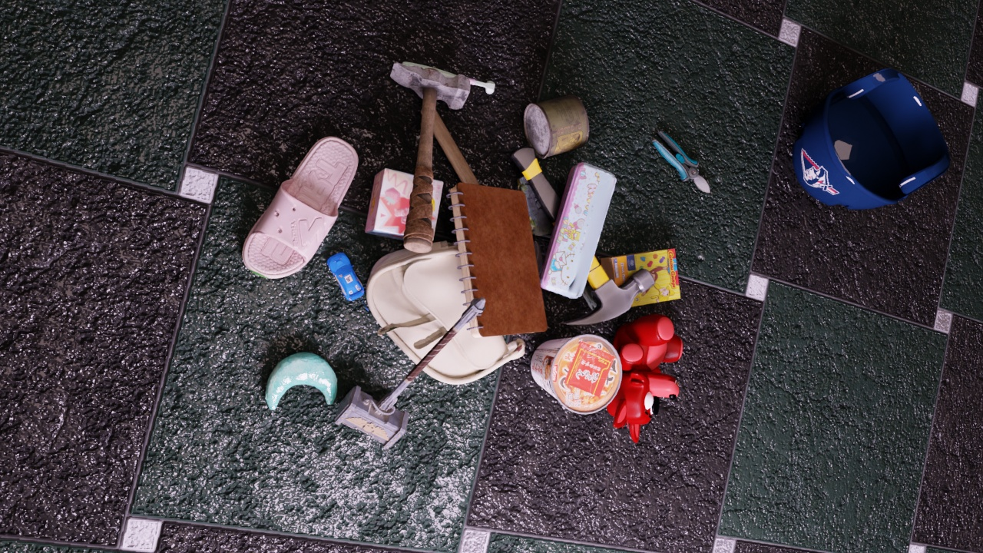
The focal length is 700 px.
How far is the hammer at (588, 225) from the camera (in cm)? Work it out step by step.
Edges: (526, 148), (607, 321)
Physical size parallel to the image plane ≈ 31.3 cm
Size in pixels = √((607 - 526)² + (321 - 148)²) = 191 px
Depth = focal length · physical size / size in pixels = 700 · 31.3 / 191 = 114.7 cm
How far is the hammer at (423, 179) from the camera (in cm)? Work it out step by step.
Edges: (446, 72), (405, 248)
Physical size parallel to the image plane ≈ 26.6 cm
Size in pixels = √((446 - 405)² + (248 - 72)²) = 181 px
Depth = focal length · physical size / size in pixels = 700 · 26.6 / 181 = 102.9 cm
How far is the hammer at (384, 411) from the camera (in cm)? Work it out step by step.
Edges: (480, 299), (384, 449)
Physical size parallel to the image plane ≈ 25.1 cm
Size in pixels = √((480 - 384)² + (449 - 299)²) = 178 px
Depth = focal length · physical size / size in pixels = 700 · 25.1 / 178 = 98.7 cm
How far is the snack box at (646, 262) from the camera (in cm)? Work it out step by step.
Edges: (601, 264), (676, 254)
Physical size parallel to the image plane ≈ 13.2 cm
Size in pixels = √((676 - 601)² + (264 - 254)²) = 76 px
Depth = focal length · physical size / size in pixels = 700 · 13.2 / 76 = 121.6 cm
